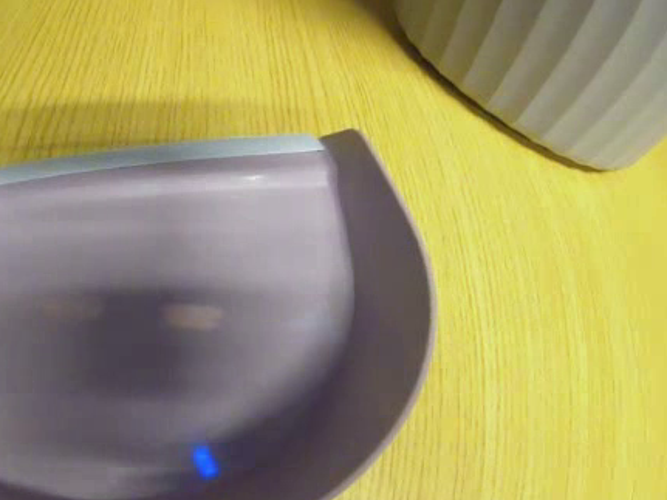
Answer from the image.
Who's farther from the camera here, the spot at pixel x=174, y=415 or the spot at pixel x=316, y=294? Reply in plain English.
The spot at pixel x=316, y=294 is more distant.
Who's farther from the camera here, the spot at pixel x=217, y=366 or the spot at pixel x=33, y=113? Reply in plain English.
The spot at pixel x=33, y=113 is more distant.
Depth estimate for the spot at pixel x=181, y=297, please. [cm] Reply in plain English.
Looks like 15.4 centimetres.
I'm checking: the spot at pixel x=164, y=251 further than 40 centimetres from the camera?
No.
Give me the range from the camera to the spot at pixel x=324, y=393. [cm] Reply in plain English.
Roughly 15.1 centimetres from the viewpoint.
Between the spot at pixel x=217, y=366 and the spot at pixel x=324, y=393, how far is it, in cm? Reply in plain English.
3.6 centimetres
